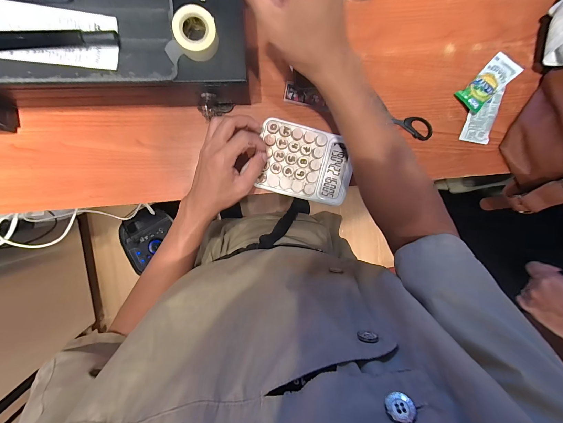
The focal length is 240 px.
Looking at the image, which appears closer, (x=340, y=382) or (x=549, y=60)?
(x=340, y=382)

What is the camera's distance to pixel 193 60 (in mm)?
293

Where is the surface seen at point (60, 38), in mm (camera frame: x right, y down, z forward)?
(-244, -191, 269)

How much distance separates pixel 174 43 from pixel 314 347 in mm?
334

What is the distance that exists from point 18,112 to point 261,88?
0.357m

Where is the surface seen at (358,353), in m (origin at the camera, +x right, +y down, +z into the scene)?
(0.061, 0.112, 0.193)

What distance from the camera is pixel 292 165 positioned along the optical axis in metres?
0.388

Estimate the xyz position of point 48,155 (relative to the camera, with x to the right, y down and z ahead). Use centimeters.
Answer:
(-35.4, -8.5, 37.1)

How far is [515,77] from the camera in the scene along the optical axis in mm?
421

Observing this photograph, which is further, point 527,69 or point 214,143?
point 527,69

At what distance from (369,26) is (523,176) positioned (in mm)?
372

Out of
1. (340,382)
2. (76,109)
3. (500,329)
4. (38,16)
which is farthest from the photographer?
(76,109)

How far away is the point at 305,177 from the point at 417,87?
9.71 inches

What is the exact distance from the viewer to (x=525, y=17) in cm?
41.8

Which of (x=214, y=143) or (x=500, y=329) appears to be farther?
(x=214, y=143)

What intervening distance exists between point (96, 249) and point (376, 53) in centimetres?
147.2

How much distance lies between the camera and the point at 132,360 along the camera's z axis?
0.205 meters

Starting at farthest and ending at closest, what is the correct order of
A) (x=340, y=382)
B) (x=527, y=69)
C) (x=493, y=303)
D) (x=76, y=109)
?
(x=527, y=69)
(x=76, y=109)
(x=493, y=303)
(x=340, y=382)

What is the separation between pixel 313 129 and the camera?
1.270 ft

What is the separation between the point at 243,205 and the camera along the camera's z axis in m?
1.350

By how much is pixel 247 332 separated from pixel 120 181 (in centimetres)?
32.1

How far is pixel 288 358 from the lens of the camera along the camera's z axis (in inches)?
7.60

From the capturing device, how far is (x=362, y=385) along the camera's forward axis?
0.166 metres
